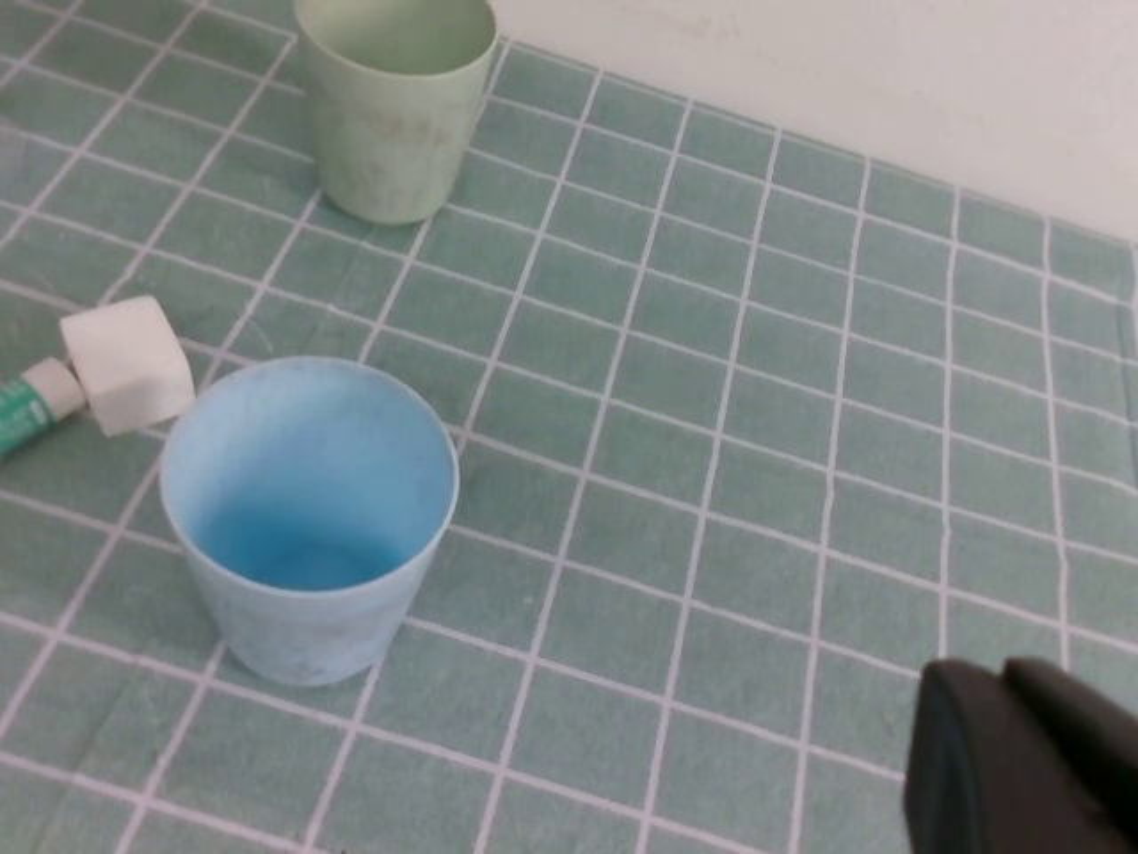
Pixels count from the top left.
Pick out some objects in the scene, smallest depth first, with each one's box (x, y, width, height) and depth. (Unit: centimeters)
light blue cup: [160, 358, 299, 329]; 35.4 cm
green tube: [0, 359, 85, 100]; 37.1 cm
white cube: [60, 295, 136, 141]; 37.2 cm
pale green cup: [297, 0, 199, 224]; 40.4 cm

